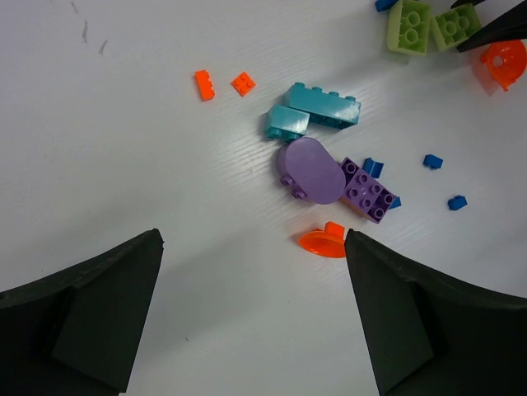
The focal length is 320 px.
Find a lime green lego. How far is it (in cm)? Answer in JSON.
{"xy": [410, 16], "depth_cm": 30.2}
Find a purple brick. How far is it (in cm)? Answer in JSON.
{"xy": [366, 195], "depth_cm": 29.8}
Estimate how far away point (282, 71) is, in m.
0.297
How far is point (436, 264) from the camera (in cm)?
33.6
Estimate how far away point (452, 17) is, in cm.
30.9
